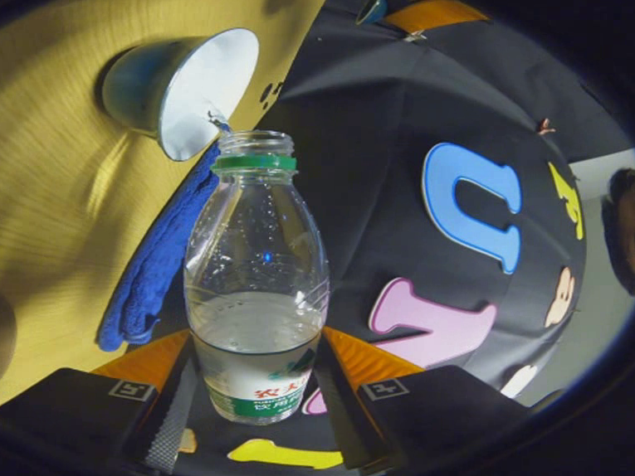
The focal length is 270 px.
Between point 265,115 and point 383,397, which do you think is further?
point 265,115

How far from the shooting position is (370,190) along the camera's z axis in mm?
525

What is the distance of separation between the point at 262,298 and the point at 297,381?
0.06 m

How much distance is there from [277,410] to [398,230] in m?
0.47

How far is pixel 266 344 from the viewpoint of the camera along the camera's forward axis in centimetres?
10.4

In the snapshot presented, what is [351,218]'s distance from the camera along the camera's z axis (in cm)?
52.6

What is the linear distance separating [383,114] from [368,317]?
45.1 cm

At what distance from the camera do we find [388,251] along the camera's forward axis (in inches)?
20.68

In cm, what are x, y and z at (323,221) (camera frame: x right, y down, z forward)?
(1.2, -3.7, 51.9)

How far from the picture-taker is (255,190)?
10.2cm

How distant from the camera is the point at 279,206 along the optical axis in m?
0.10

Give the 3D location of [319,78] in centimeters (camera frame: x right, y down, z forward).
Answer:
(2.3, -35.5, 43.8)

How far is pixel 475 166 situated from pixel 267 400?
25.10 inches

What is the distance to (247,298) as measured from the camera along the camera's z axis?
9.9 cm

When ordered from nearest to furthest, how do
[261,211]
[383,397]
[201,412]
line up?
[383,397], [261,211], [201,412]

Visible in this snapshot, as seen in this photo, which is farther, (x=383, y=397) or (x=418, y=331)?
(x=418, y=331)

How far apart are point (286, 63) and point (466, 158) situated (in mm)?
441

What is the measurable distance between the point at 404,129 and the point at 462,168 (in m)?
0.17

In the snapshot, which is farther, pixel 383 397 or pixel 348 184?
pixel 348 184

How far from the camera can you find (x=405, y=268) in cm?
52.2

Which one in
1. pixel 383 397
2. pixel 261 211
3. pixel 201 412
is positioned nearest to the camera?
pixel 383 397

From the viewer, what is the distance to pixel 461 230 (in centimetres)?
55.2

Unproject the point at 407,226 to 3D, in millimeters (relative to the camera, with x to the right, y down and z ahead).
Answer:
(192, -25, 535)
